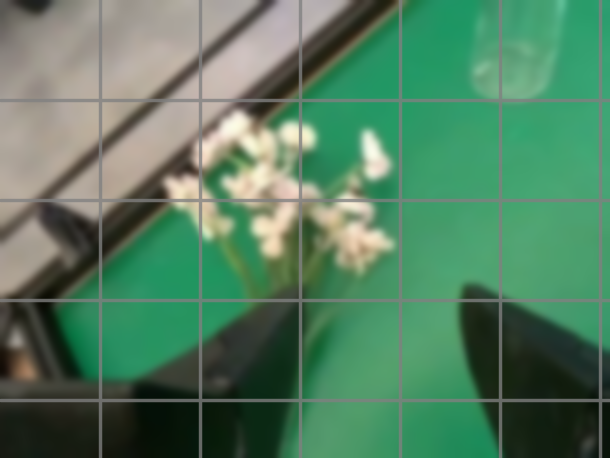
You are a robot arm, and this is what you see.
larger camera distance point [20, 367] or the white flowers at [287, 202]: point [20, 367]
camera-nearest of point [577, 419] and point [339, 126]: point [577, 419]
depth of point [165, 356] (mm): 330
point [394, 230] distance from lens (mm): 294
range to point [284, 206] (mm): 298
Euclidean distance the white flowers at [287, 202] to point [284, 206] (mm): 4
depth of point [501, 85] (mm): 294
